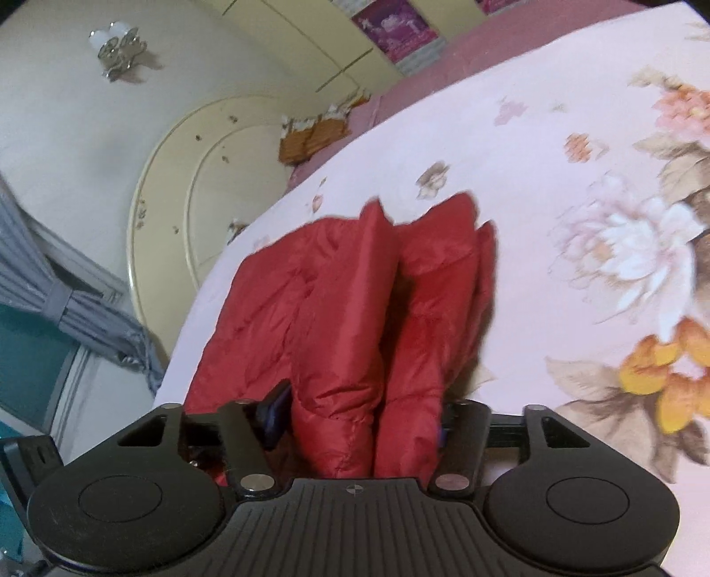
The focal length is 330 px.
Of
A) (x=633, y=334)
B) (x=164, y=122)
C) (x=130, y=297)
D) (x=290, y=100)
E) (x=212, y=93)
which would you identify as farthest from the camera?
(x=290, y=100)

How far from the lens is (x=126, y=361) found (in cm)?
80.3

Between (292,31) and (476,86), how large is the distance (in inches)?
81.24

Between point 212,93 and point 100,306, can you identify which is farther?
point 212,93

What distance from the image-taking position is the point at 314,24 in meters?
1.553

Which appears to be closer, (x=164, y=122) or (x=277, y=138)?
(x=164, y=122)

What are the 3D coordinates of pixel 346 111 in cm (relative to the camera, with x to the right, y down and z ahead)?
(-5.4, -107.1, 159.3)

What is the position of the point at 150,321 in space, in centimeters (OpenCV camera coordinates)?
(-62.8, 4.5, 87.0)

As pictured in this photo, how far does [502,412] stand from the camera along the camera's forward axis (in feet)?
0.501

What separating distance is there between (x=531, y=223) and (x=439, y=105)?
0.913ft

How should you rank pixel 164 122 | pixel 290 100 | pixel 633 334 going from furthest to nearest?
pixel 290 100, pixel 164 122, pixel 633 334

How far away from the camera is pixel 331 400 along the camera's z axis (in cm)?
11.2

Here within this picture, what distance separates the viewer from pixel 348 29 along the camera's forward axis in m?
1.573

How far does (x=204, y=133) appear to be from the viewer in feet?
3.845

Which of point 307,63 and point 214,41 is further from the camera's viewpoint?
point 307,63

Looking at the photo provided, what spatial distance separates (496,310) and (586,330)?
0.059 meters

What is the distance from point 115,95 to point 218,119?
525mm

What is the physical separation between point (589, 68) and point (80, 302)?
1.141m

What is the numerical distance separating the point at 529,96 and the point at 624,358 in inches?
11.52

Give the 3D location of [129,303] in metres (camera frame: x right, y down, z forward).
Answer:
(-0.719, -0.010, 0.870)

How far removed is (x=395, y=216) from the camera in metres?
0.312

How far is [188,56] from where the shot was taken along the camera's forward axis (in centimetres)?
122.0

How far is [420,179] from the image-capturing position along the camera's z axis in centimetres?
31.8
